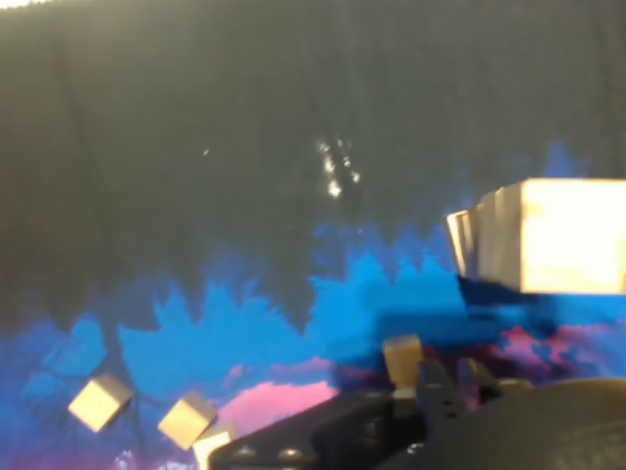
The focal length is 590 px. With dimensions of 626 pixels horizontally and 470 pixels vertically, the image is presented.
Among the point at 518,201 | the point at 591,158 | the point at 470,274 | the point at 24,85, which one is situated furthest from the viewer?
the point at 24,85

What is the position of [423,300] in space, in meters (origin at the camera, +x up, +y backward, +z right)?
(-0.056, -0.493, 0.093)

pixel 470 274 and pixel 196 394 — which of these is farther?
pixel 196 394

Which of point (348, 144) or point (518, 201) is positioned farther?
point (348, 144)

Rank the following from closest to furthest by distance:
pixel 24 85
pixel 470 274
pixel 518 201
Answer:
pixel 518 201
pixel 470 274
pixel 24 85

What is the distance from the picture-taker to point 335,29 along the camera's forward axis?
0.50 metres

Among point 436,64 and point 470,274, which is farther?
point 436,64

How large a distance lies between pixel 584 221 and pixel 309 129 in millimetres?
287

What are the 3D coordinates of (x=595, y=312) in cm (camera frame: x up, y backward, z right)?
(-6.5, -48.3, 23.7)

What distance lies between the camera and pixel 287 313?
19.71 inches

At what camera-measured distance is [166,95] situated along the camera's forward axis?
1.661ft

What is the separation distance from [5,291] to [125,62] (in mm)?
218

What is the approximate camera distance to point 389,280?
1.623ft

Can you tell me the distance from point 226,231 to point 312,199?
0.08 metres

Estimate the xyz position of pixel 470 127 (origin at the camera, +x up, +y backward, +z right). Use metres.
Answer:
(0.091, -0.489, 0.132)

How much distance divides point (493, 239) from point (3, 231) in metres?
0.41

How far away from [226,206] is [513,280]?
0.946 feet

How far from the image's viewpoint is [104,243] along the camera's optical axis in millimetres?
510

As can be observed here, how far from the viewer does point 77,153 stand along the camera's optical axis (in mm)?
511

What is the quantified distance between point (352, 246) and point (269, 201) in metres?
0.08

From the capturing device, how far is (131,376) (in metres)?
0.51

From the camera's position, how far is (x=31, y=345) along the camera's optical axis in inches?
20.27

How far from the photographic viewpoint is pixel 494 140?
488mm
